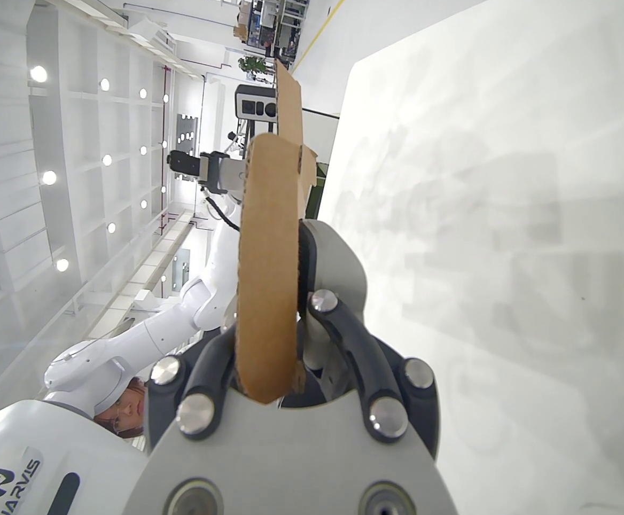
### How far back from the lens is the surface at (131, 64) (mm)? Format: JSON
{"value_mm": 4504}

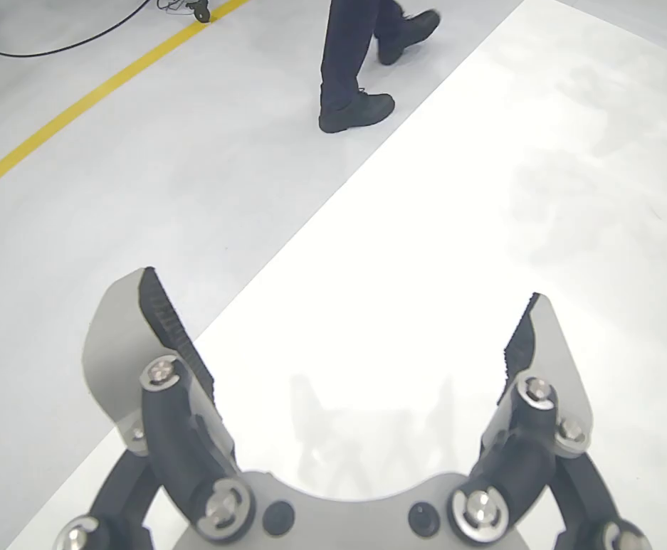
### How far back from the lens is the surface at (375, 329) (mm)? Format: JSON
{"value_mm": 295}

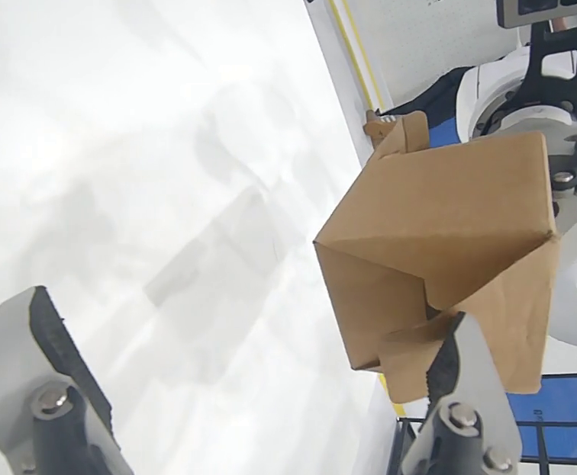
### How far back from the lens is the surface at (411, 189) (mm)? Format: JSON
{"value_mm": 158}

